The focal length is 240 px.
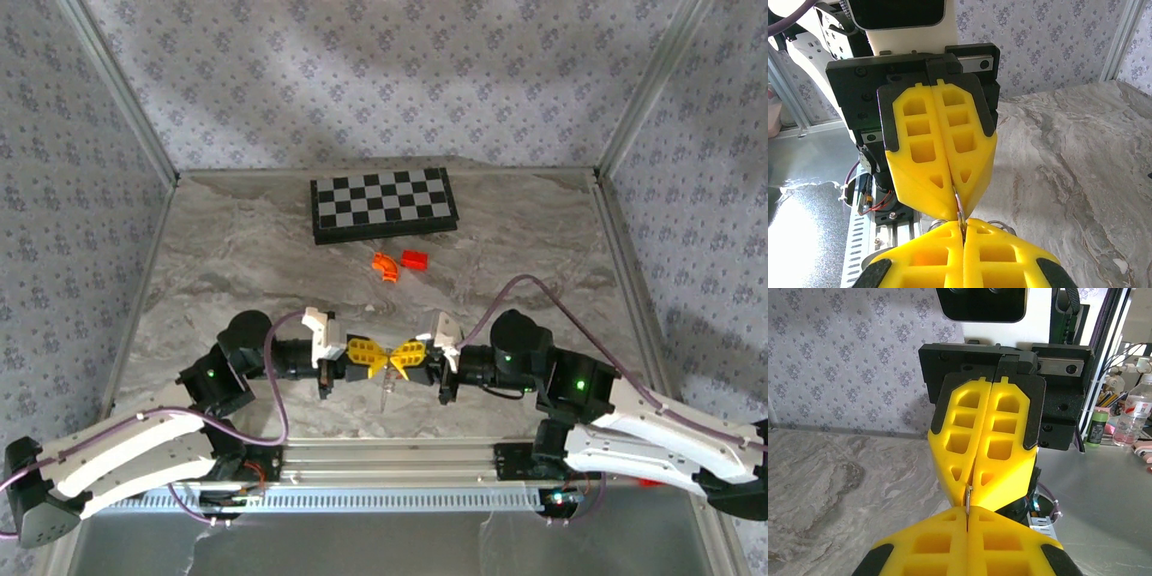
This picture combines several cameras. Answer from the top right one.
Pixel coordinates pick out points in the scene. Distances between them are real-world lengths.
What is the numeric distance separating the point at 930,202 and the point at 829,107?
717 mm

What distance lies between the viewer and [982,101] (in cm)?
11.8

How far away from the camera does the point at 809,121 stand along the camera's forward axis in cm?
69.0

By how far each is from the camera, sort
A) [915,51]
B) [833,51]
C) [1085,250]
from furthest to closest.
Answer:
[1085,250] → [833,51] → [915,51]

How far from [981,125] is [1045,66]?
762mm

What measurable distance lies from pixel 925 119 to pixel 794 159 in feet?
2.04

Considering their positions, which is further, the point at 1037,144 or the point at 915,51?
the point at 1037,144

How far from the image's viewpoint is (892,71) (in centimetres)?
12.9

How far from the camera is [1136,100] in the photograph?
69.4cm

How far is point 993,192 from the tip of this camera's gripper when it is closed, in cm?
38.7

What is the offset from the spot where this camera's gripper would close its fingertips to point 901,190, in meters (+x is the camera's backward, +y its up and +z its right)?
(-0.013, 0.014, -0.028)

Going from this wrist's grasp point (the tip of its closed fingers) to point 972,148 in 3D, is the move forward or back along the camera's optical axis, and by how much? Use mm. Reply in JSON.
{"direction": "forward", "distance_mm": 18}

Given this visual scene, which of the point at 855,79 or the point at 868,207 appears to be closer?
the point at 855,79

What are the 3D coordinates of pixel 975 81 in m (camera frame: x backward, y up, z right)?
(-0.124, 0.033, 0.008)

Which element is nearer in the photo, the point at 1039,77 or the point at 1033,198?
the point at 1033,198

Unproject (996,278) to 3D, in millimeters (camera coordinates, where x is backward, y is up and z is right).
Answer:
(-59, -34, 9)

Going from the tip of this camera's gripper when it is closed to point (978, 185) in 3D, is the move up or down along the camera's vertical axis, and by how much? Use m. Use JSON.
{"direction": "up", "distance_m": 0.018}

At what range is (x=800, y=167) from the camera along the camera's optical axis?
55.5 cm

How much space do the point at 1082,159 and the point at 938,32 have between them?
1.614 feet

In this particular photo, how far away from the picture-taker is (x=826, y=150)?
60.1cm

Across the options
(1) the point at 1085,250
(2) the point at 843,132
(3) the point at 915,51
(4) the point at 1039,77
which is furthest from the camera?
(4) the point at 1039,77

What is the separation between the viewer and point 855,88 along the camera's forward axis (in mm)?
129

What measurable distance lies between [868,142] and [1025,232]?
0.33 metres

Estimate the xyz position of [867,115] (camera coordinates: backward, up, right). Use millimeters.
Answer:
(-143, 17, -57)

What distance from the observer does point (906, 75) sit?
0.13 meters

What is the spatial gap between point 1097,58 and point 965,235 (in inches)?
36.34

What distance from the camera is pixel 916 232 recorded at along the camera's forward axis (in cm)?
41.6
